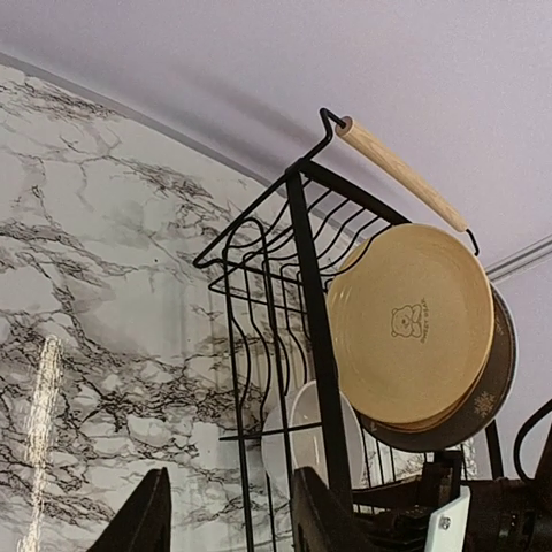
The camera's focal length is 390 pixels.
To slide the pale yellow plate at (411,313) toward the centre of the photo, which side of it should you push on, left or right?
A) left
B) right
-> B
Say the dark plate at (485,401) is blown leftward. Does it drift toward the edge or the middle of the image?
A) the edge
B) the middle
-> B
